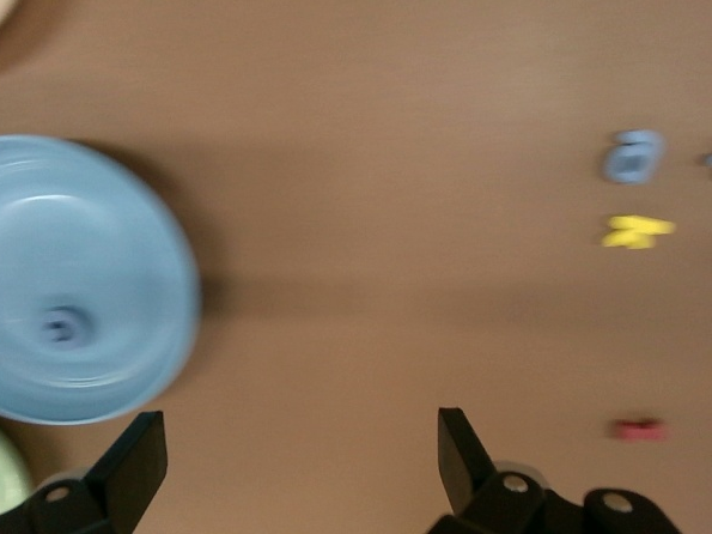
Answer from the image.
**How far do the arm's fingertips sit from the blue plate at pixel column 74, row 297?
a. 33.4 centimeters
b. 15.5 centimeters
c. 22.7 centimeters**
c

